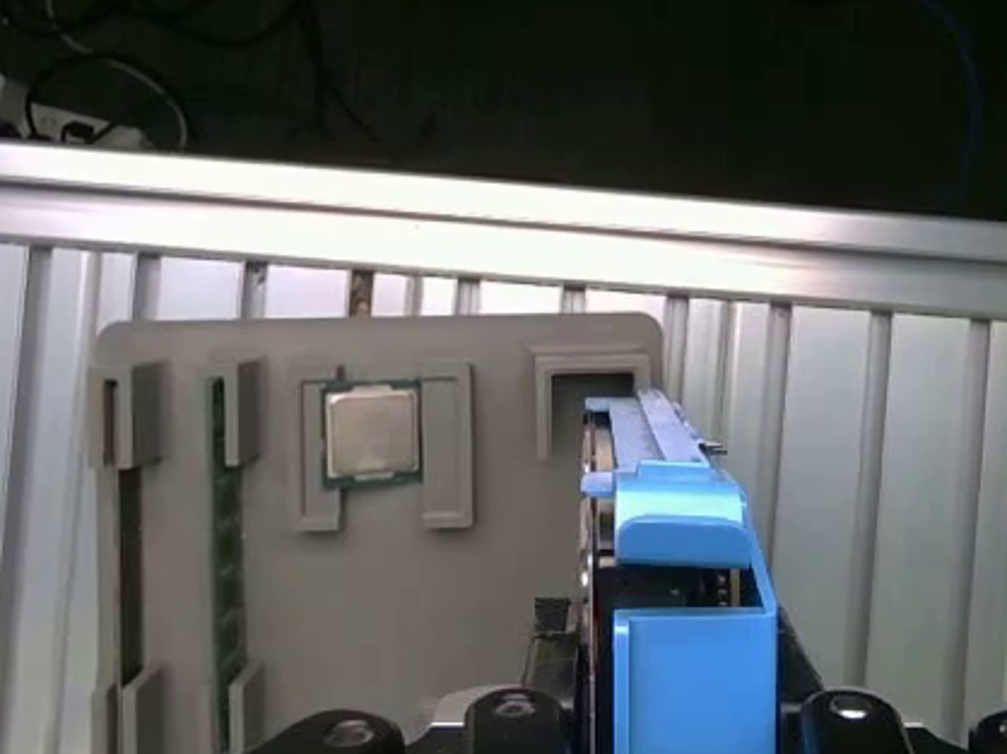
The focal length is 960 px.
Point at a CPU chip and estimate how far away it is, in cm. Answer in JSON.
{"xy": [374, 432], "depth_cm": 34.2}
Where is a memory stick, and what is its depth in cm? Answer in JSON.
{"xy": [222, 526], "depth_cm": 33.0}
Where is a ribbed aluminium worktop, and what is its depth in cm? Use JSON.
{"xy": [998, 480], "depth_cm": 37.3}
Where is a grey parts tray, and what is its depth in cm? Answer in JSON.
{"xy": [181, 369], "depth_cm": 34.4}
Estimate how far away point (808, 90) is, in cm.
122.5
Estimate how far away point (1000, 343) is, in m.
0.374
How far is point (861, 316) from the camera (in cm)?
37.1
